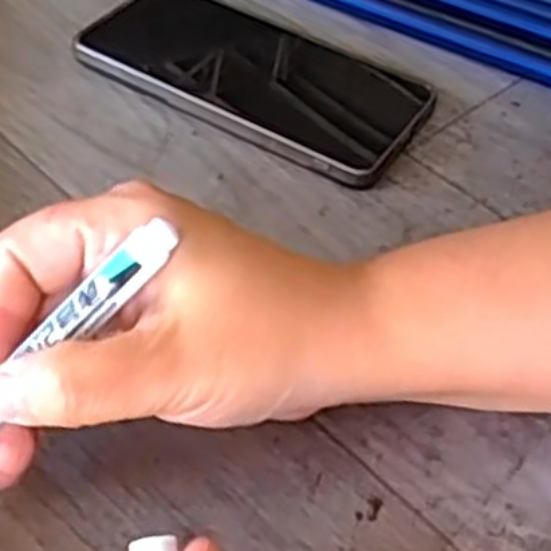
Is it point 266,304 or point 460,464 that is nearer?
point 266,304

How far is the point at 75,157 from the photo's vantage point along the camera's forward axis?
0.383m

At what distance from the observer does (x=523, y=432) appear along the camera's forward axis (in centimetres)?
30.3

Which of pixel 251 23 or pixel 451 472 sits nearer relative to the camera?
pixel 451 472

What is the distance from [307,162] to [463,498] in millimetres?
156

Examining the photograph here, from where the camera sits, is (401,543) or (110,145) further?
(110,145)

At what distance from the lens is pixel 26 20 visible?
0.450m

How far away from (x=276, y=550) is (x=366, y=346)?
6.5cm

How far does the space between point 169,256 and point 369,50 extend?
242 millimetres

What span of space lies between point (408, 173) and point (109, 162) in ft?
0.417

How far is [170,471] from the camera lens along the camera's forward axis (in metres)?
0.288

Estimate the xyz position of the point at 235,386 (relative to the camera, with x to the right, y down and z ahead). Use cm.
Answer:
(-1.1, 2.9, 25.2)

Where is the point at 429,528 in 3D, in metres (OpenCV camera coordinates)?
(0.046, 0.074, 0.280)

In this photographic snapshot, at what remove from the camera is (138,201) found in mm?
258

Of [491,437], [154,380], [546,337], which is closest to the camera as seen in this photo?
[154,380]

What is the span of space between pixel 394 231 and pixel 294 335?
0.400 feet

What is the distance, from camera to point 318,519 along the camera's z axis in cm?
28.1

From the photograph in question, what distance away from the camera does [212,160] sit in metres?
0.385

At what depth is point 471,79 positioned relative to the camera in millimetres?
439

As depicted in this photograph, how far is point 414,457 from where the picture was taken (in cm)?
29.6

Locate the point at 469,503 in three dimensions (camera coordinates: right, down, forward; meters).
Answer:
(0.060, 0.069, 0.286)

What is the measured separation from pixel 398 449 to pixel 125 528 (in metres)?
0.087

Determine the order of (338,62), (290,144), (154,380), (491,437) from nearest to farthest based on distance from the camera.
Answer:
(154,380), (491,437), (290,144), (338,62)
